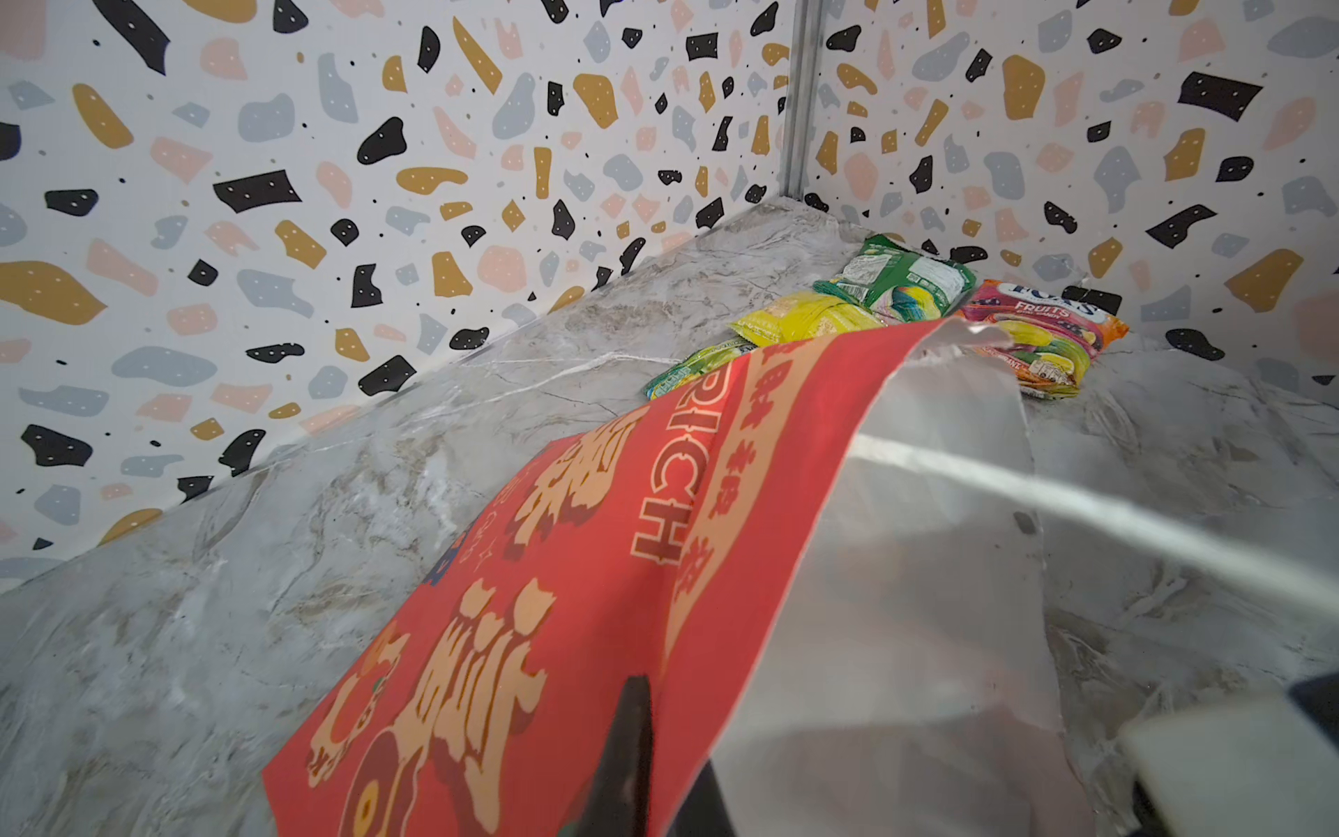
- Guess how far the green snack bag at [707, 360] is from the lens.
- 460 mm.
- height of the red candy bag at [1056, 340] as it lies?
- 39 mm.
